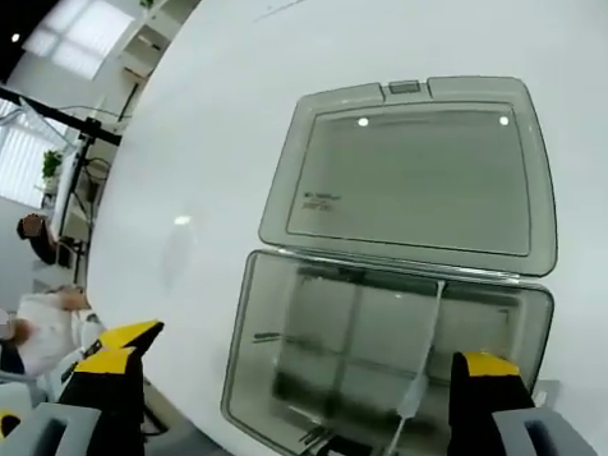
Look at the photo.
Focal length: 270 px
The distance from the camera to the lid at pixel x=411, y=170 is 137 millimeters.
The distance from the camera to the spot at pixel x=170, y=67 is 522 millimeters.
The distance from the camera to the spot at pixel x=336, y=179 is 160 millimeters.
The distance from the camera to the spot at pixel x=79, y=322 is 867 millimeters.
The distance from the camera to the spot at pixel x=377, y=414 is 133 millimeters.
